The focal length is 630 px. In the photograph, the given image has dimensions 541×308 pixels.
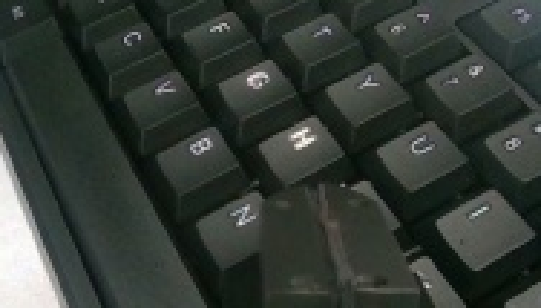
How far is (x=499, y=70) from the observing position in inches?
5.28

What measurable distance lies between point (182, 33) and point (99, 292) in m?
0.064

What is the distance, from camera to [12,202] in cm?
14.9

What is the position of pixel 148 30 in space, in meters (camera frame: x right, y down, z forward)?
(-0.029, -0.029, 0.152)

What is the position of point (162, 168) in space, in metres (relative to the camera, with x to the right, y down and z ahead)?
(-0.022, 0.003, 0.128)

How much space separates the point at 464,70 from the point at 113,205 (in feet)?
0.257

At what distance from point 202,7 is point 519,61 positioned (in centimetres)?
7.4

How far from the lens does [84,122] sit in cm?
13.9

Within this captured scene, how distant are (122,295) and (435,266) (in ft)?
0.191

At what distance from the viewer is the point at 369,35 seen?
146 millimetres

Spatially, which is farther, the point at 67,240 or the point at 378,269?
the point at 67,240

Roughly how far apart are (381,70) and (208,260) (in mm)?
56

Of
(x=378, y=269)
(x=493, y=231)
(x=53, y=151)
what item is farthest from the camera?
(x=53, y=151)

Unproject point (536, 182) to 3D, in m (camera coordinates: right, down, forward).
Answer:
(0.050, 0.006, 0.118)

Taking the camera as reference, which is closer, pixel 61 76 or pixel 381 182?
pixel 381 182

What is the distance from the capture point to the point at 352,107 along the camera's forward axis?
0.432 ft

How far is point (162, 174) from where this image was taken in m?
0.128

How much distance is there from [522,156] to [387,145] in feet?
0.084

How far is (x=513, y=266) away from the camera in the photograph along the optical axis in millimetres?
110

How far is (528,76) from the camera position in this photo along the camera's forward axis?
13.6 centimetres

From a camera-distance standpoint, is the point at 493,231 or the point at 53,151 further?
the point at 53,151

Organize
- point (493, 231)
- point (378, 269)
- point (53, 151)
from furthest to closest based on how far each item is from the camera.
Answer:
point (53, 151), point (493, 231), point (378, 269)

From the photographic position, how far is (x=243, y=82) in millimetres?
139
